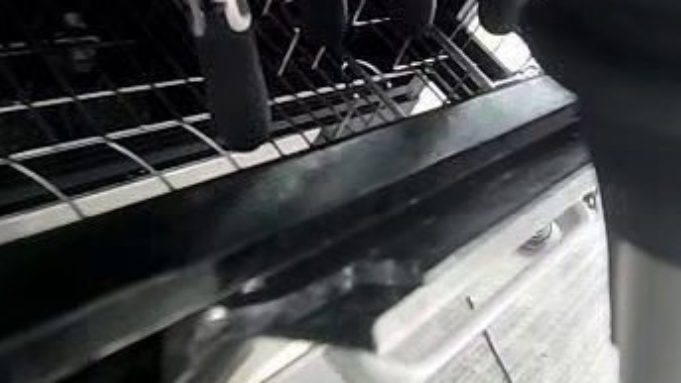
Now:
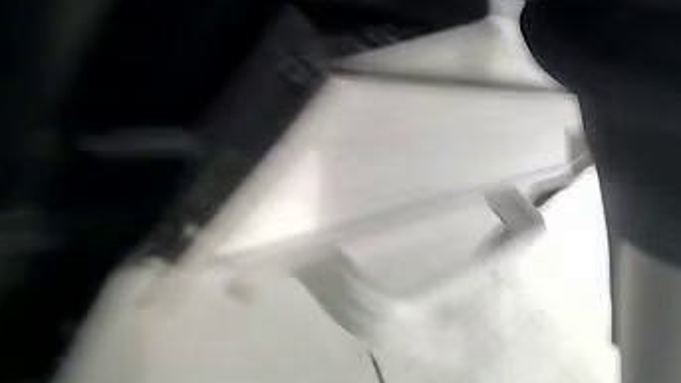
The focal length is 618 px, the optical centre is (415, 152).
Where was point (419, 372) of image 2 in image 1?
[524, 323]
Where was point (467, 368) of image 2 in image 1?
[571, 312]
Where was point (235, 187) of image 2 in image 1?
moved
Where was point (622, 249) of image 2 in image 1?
on the gripper
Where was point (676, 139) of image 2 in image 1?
on the gripper
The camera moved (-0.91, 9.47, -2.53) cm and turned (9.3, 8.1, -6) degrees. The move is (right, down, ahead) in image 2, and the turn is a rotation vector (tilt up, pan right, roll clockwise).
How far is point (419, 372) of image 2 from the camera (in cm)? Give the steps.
In image 1: (524, 323)
Lens distortion: small
Without the rotation = (524, 323) rotated by (-9.3, -8.1, 6) degrees = (415, 441)
Parallax in y = 441 − 372 = 69 px
Pixels from centre = 441 − 152 = 289 px
Depth = (focal length × move down − pixels from centre × move ahead) / parallax = (618 × 9.47 − 289 × (-2.53)) / 69 = (5852.46 − (-731.17)) / 69 = 6583.63 / 69 = 95.4 cm
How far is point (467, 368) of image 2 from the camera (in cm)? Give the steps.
In image 1: (571, 312)
Lens distortion: small
Without the rotation = (571, 312) rotated by (-9.3, -8.1, 6) degrees = (464, 431)
Parallax in y = 431 − 368 = 63 px
Pixels from centre = 431 − 152 = 279 px
Depth = (focal length × move down − pixels from centre × move ahead) / parallax = (618 × 9.47 − 279 × (-2.53)) / 63 = (5852.46 − (-705.87)) / 63 = 6558.33 / 63 = 104.1 cm
